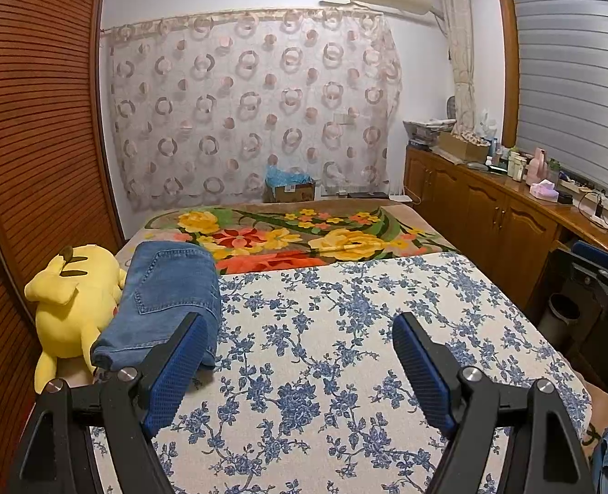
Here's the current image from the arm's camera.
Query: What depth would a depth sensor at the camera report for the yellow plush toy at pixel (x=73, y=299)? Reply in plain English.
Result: It's 47 centimetres away.
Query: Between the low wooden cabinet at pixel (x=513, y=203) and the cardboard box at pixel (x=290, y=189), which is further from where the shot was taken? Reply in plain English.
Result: My answer is the cardboard box.
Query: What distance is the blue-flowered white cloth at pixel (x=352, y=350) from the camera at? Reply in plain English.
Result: Around 34 centimetres.
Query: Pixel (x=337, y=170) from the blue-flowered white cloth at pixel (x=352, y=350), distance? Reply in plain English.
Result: 190 centimetres
